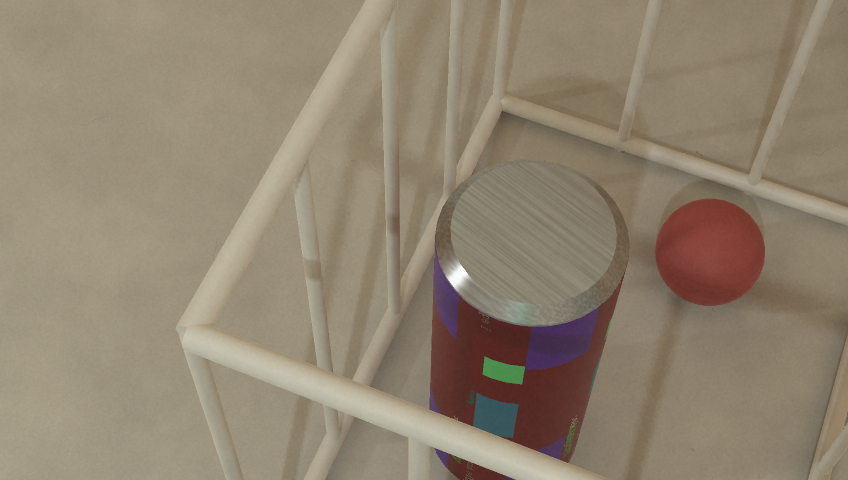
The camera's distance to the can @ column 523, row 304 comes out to 33.9 centimetres.
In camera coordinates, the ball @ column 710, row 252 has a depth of 46.2 centimetres.
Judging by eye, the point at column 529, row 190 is 35.8 centimetres from the camera.
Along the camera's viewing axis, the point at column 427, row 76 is 54.8 centimetres out.
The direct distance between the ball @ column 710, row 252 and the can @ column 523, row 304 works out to 14.5 centimetres.
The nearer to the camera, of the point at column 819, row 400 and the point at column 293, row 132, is the point at column 293, row 132.
